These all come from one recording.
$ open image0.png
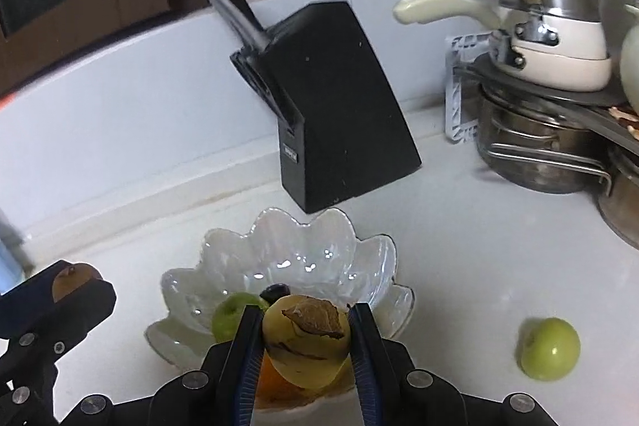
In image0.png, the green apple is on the right.
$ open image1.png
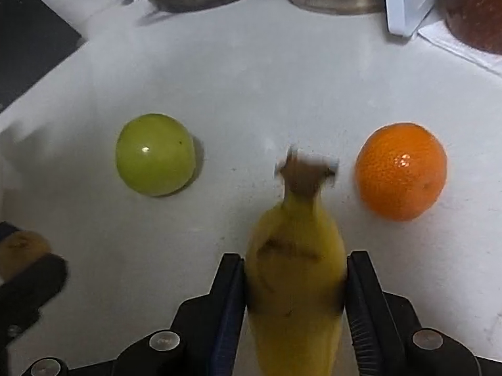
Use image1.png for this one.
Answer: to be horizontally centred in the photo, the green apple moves right.
